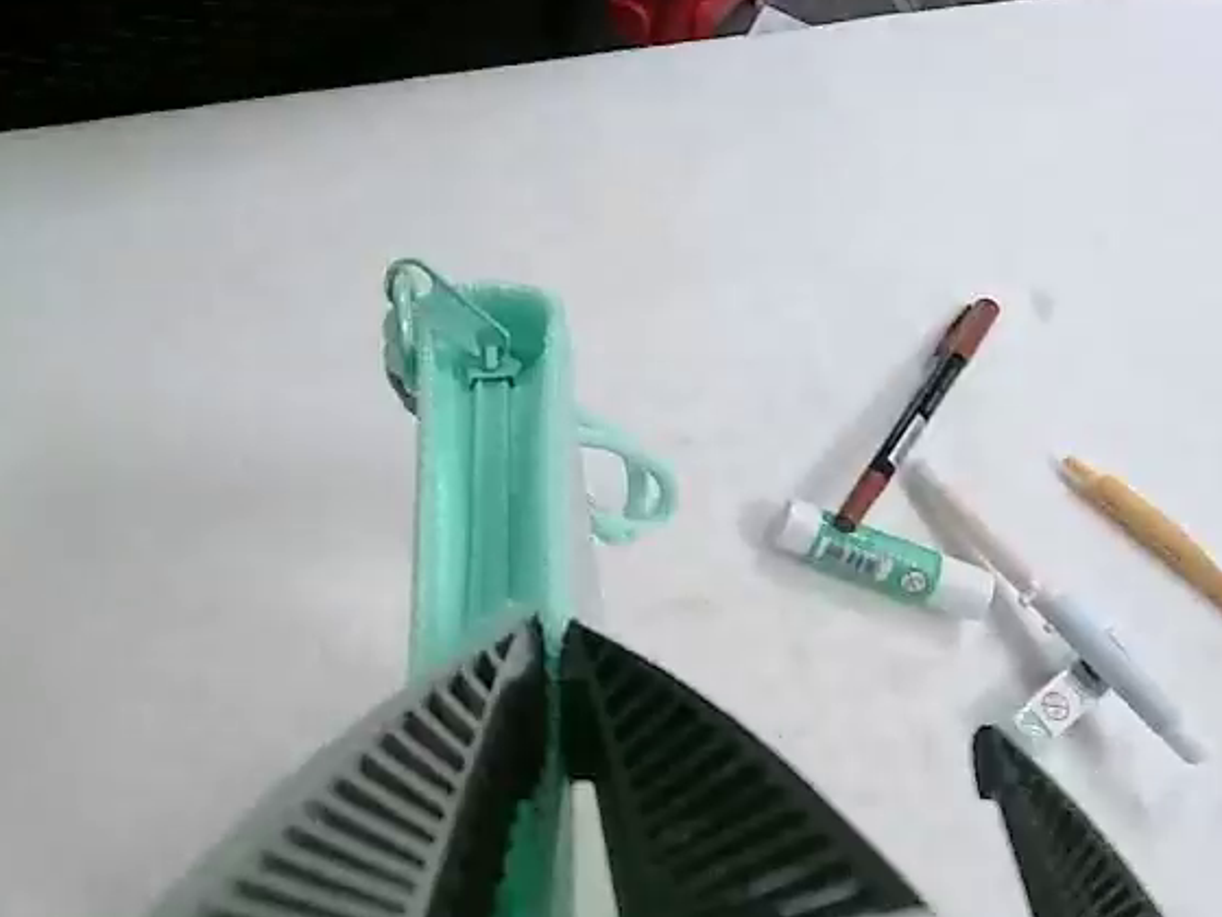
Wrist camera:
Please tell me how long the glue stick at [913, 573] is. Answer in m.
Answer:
roughly 0.086m
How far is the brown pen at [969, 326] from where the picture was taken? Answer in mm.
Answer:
roughly 448mm
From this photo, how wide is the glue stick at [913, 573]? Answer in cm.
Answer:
roughly 2.1cm
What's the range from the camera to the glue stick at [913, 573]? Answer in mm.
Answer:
roughly 386mm
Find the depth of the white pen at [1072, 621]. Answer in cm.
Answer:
roughly 38.7cm
